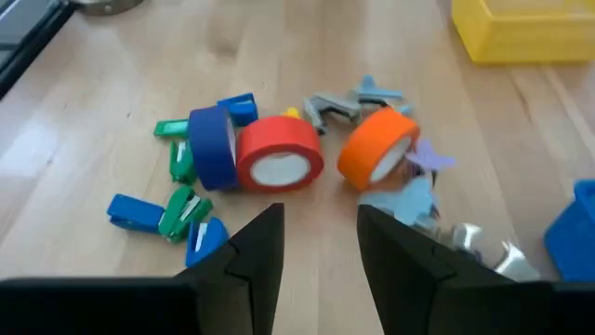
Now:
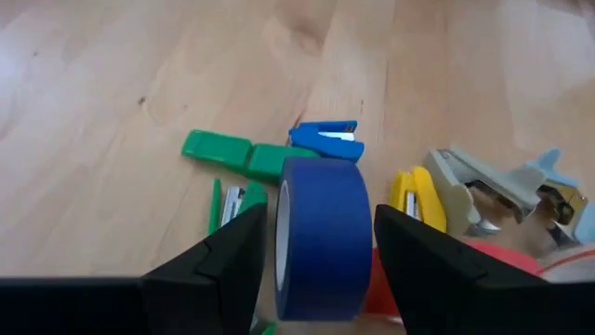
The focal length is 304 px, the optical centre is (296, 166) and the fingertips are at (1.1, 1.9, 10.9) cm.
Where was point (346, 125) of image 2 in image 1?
[246, 96]
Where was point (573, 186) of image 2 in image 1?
[394, 95]
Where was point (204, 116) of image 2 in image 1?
[165, 114]
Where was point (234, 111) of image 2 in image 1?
[183, 106]
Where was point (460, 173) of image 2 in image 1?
[319, 105]
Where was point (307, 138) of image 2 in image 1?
[222, 108]
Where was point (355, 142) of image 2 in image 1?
[250, 103]
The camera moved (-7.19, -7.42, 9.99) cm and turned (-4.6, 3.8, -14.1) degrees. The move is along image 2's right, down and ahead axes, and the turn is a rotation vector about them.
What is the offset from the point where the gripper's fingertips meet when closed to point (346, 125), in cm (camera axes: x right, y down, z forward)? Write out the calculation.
Same point in image 1: (246, 96)
Lens distortion: small
With the camera's turn undone = (246, 96) rotated by (4.6, -3.8, 14.1) degrees = (246, 56)
Parallax in x = 246 − 346 = -100 px
Pixels from centre = 246 − 296 = -50 px
Depth = (focal length × move right − pixels from centre × move ahead) / parallax = (304 × (-7.19) − (-50) × 9.99) / (-100) = (-2185.76 − (-499.5)) / (-100) = -1686.26 / (-100) = 16.9 cm
Right of the camera = (x − centre x) × depth / focal length = (346 − 296) × 16.9 / 304 = 2.8 cm
Down from the camera = (y − centre y) × depth / focal length = (125 − 166) × 16.9 / 304 = -2.3 cm
Offset = (right, down, depth) − fingertips = (2.8, -2.3, 16.9) − (1.1, 1.9, 10.9) = (1.7, -4.2, 6.0) cm
Is that point where the fingertips would close? no
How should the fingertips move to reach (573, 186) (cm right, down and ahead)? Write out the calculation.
Same point in image 1: (394, 95)
Lens distortion: small
With the camera's turn undone = (394, 95) rotated by (4.6, -3.8, 14.1) degrees = (391, 95)
Parallax in x = 391 − 573 = -182 px
Pixels from centre = 391 − 296 = 95 px
Depth = (focal length × move right − pixels from centre × move ahead) / parallax = (304 × (-7.19) − 95 × 9.99) / (-182) = (-2185.76 − 949.05) / (-182) = -3134.81 / (-182) = 17.2 cm
Right of the camera ≈ 15.9 cm
Down from the camera ≈ 1.1 cm
Offset = (right, down, depth) − fingertips = (15.9, 1.1, 17.2) − (1.1, 1.9, 10.9) = (14.8, -0.8, 6.3) cm
Is that point where the fingertips would close? no
